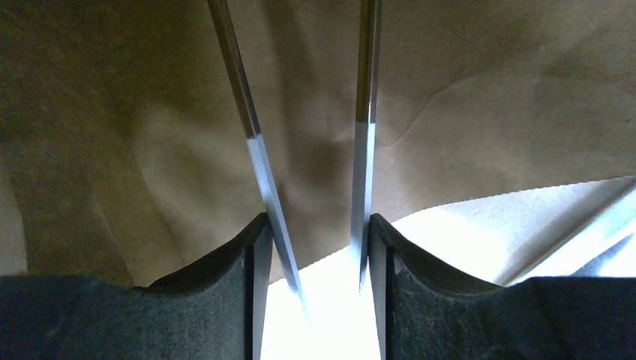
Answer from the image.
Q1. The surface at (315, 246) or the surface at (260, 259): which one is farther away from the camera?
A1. surface at (315, 246)

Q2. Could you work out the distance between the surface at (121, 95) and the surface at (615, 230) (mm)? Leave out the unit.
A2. 233

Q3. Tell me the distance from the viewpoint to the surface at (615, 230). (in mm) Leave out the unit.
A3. 146

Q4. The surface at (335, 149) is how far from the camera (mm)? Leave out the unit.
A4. 160

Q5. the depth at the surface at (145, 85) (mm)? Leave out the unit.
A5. 146

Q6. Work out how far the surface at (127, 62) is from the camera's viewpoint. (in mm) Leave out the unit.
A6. 143

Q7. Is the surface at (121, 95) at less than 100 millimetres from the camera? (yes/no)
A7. no

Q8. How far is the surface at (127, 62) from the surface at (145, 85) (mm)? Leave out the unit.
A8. 12

